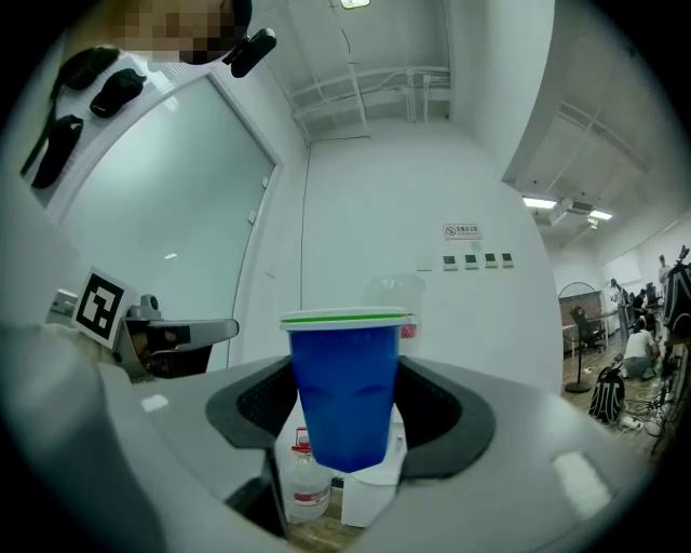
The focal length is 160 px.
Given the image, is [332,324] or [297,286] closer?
[332,324]

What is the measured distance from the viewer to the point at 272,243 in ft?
3.610

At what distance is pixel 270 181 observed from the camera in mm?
1091

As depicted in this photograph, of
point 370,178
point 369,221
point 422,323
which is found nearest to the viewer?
point 422,323

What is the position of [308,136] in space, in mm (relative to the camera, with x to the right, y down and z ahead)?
(-452, -1653, 1575)

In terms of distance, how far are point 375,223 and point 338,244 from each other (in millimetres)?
291

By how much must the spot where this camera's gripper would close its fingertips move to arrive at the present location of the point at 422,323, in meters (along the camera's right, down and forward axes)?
(0.422, 0.211, 0.711)

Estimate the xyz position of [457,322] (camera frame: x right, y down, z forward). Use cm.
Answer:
(60.7, 25.9, 77.2)

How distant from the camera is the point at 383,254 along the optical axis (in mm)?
985

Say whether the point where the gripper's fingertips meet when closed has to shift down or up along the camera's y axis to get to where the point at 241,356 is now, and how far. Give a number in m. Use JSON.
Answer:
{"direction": "down", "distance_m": 0.409}

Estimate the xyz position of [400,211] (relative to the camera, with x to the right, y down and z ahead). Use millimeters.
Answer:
(373, -443, 1057)

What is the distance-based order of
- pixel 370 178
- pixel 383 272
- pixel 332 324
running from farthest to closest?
pixel 370 178
pixel 383 272
pixel 332 324

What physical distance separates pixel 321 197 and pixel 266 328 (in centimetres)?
108.2

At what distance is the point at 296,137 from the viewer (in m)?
1.387

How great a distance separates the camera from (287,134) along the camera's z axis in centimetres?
125.1

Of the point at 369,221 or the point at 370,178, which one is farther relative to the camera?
the point at 370,178

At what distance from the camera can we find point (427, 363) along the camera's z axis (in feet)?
0.236

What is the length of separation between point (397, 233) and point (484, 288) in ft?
2.058

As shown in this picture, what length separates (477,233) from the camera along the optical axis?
34.66 inches

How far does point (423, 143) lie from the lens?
1.250m

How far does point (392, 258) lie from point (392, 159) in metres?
0.982

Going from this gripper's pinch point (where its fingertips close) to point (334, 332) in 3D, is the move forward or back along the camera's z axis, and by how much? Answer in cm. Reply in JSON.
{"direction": "back", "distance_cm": 4.3}

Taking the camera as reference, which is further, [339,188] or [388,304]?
[339,188]

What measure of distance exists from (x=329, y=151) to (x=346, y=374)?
1.954 metres

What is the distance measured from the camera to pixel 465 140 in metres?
1.165

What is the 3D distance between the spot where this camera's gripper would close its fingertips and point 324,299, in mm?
887

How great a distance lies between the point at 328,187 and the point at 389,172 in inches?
20.57
